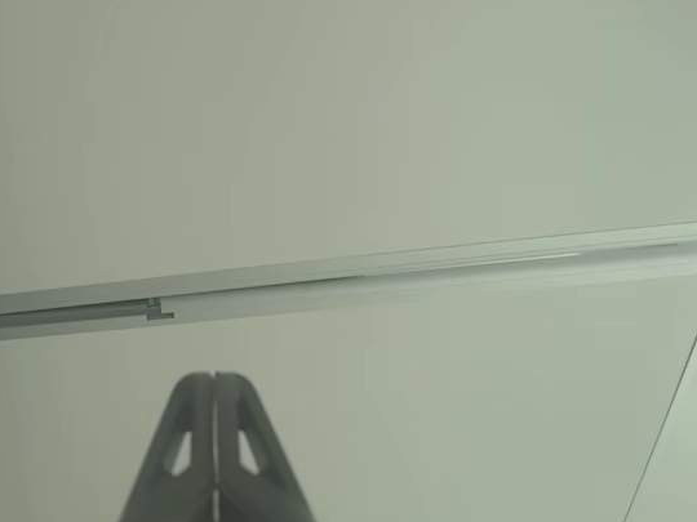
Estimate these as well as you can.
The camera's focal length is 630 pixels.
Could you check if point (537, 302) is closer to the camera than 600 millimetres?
No.
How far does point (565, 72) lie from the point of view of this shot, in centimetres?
Its depth is about 74.5 centimetres.
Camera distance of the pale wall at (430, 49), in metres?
About 0.707 metres from the camera.
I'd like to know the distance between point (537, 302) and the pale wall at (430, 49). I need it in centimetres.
approx 34.9 centimetres
